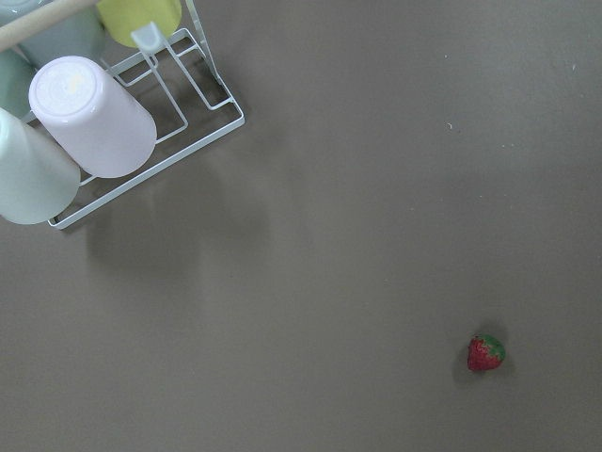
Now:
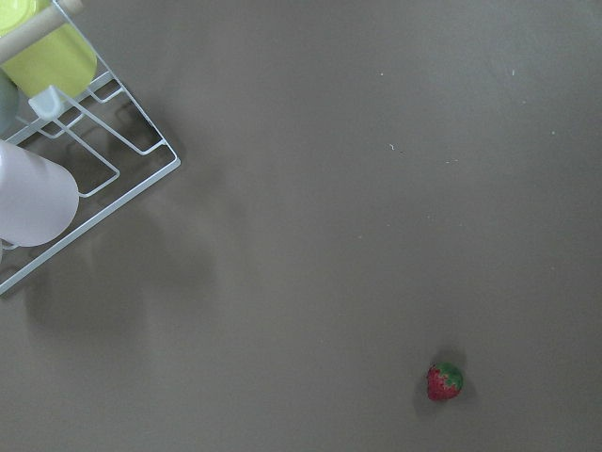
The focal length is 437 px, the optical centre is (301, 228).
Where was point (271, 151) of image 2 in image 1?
[333, 119]
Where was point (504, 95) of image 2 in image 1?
[563, 87]
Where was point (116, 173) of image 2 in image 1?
[184, 124]
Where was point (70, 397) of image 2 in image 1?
[122, 332]
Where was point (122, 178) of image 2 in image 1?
[189, 130]
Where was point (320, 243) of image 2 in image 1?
[373, 210]
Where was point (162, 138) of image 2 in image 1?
[230, 96]
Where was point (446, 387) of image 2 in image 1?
[489, 357]
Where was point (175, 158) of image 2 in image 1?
[241, 116]
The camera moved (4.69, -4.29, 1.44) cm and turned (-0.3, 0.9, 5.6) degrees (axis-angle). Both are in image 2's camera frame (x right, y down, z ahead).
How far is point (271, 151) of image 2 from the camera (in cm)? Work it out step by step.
In image 1: (333, 119)
Lens distortion: small
With the camera's turn undone = (333, 119) rotated by (0.3, -0.9, -5.6) degrees = (315, 114)
Disparity in x = 315 - 271 = 44 px
Pixels from centre = 315 - 301 = 14 px
Depth = (focal length × move right - pixels from centre × move ahead) / disparity = (437 × 4.69 - 14 × 1.44) / 44 = (2049.53 - 20.16) / 44 = 2029.37 / 44 = 46.1 cm
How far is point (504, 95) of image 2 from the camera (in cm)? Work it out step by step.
In image 1: (563, 87)
Lens distortion: small
With the camera's turn undone = (563, 87) rotated by (0.3, -0.9, -5.6) degrees = (539, 61)
Disparity in x = 539 - 504 = 35 px
Pixels from centre = 539 - 301 = 238 px
Depth = (focal length × move right - pixels from centre × move ahead) / disparity = (437 × 4.69 - 238 × 1.44) / 35 = (2049.53 - 342.72) / 35 = 1706.81 / 35 = 48.8 cm
